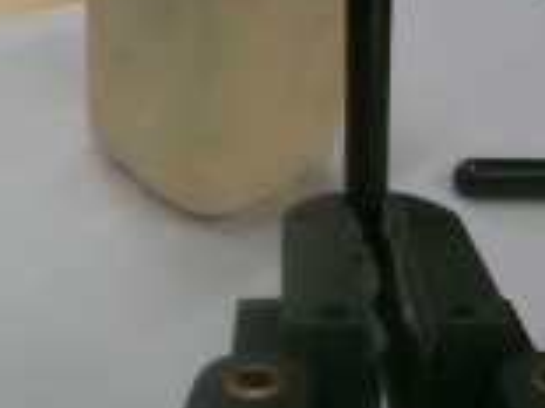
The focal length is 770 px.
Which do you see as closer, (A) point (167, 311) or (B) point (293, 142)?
(A) point (167, 311)

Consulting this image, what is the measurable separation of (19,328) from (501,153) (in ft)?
0.77

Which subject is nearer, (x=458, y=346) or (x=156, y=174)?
(x=458, y=346)

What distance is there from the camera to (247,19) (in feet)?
0.77

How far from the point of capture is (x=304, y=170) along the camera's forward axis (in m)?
0.31

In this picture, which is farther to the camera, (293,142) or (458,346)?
(293,142)

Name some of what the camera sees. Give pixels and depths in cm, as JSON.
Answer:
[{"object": "cup", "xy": [219, 36], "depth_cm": 23.6}]

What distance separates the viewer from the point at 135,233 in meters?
0.28

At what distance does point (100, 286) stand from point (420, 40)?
27.3 cm

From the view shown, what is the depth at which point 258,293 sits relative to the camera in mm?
261

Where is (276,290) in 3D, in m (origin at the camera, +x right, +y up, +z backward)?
(0.001, -0.030, -0.263)

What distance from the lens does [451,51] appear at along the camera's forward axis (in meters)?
0.44

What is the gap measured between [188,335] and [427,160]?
0.15m

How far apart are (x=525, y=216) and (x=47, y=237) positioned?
19.4 centimetres

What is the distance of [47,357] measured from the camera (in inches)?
8.95

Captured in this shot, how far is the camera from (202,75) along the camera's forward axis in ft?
0.81

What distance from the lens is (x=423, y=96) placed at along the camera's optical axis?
394mm

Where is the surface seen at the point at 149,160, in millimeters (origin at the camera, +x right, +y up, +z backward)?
(-45, 16, -279)
